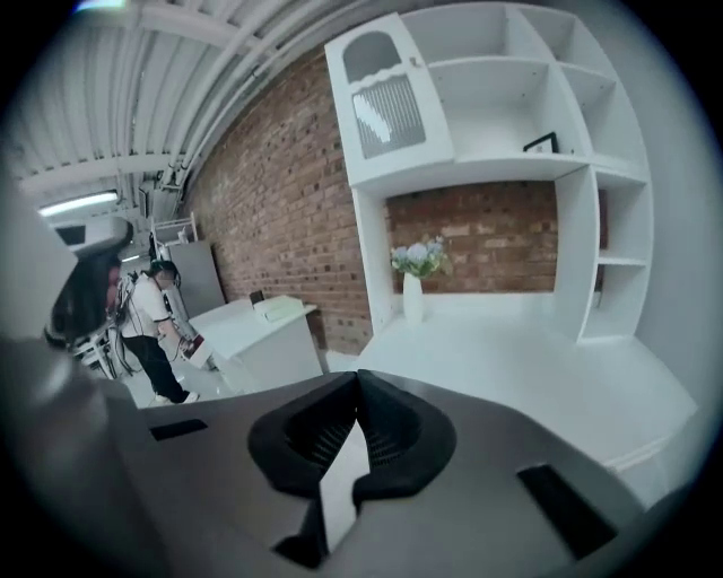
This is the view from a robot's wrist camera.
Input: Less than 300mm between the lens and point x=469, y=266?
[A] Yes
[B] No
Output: B
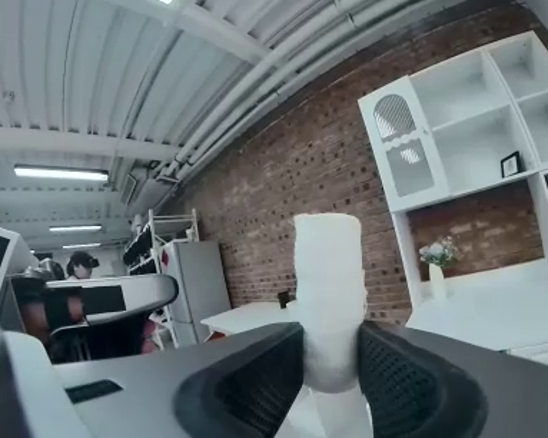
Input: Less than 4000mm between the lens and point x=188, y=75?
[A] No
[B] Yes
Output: B
